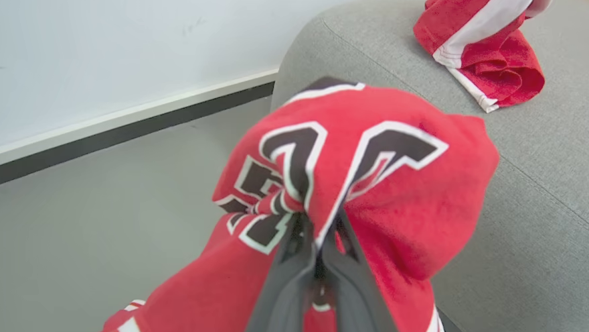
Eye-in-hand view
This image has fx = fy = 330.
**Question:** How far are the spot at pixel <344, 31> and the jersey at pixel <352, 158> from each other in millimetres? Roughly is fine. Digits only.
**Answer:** 413

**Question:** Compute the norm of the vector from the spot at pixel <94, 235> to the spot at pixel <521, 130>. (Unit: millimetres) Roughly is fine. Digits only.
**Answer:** 620

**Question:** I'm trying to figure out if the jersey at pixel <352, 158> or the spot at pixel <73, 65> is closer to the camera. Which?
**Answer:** jersey at pixel <352, 158>

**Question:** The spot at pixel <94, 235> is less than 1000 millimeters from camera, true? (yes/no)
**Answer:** yes

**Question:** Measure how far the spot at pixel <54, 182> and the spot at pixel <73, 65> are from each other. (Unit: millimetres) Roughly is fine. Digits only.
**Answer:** 205

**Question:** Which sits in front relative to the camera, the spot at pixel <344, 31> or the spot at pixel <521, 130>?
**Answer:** spot at pixel <521, 130>

